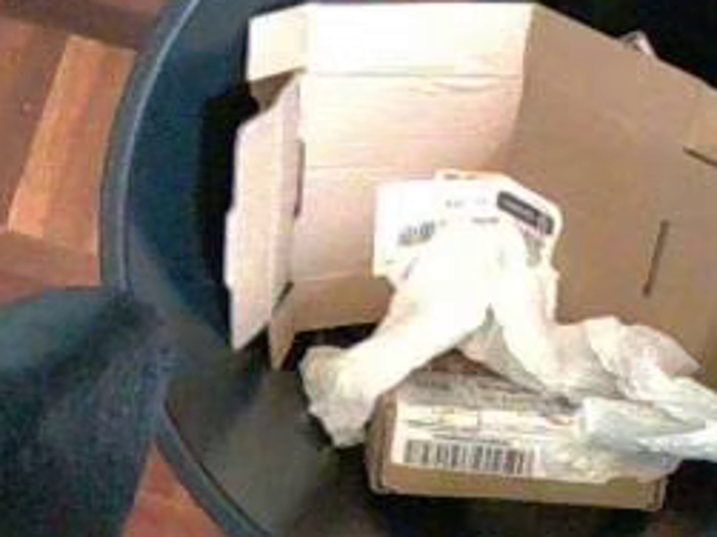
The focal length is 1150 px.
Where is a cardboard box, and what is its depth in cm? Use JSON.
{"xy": [452, 435], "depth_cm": 49.4}
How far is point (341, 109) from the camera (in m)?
0.507
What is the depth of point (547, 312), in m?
0.516
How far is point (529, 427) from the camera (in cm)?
49.4
